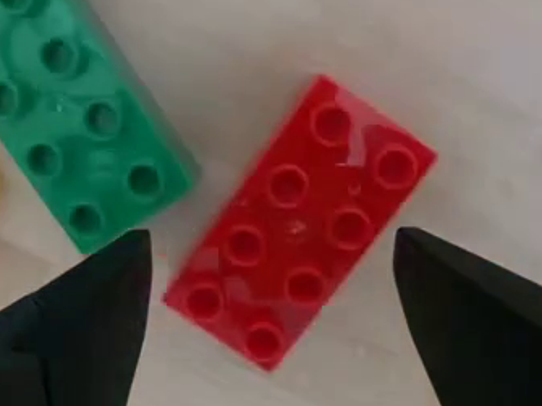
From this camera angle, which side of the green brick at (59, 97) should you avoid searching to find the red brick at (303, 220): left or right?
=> left
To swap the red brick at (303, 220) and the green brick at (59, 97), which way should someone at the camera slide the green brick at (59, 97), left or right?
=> right
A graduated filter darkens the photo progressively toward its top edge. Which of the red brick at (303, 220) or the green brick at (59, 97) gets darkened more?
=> the green brick
